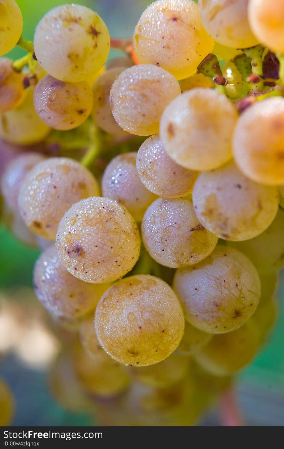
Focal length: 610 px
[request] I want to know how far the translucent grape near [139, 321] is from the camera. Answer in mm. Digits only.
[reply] 101
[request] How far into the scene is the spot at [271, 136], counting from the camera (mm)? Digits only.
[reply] 84
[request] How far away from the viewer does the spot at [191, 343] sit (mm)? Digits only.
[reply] 116
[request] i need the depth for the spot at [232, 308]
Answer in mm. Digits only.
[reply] 106
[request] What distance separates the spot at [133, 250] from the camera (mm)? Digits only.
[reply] 103
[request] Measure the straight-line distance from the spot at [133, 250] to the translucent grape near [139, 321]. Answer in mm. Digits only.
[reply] 12
